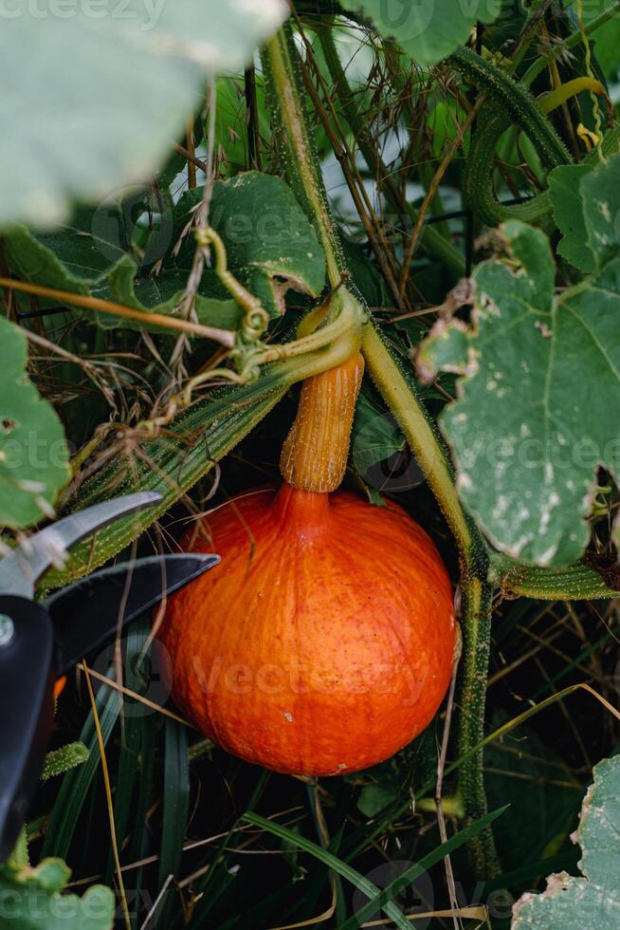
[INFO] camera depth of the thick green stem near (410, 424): 771 mm
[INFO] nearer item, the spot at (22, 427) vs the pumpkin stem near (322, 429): the spot at (22, 427)
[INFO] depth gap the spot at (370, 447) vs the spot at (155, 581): 131 mm
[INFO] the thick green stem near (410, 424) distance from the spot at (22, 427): 246 mm
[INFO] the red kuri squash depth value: 765 mm
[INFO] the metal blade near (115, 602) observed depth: 673 mm
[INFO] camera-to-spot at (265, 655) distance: 763 mm
